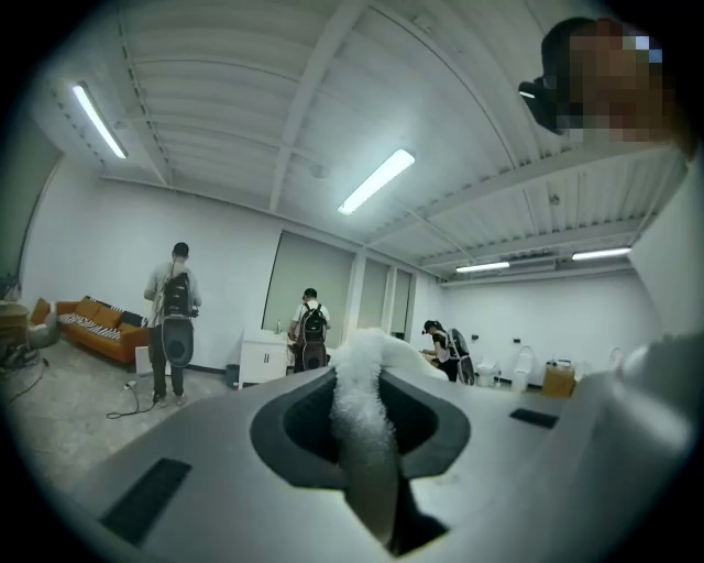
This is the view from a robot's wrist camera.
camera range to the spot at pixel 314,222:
2.85 metres
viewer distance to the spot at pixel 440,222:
2.42 metres
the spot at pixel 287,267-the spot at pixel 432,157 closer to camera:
the spot at pixel 432,157
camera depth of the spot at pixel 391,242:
3.49 metres
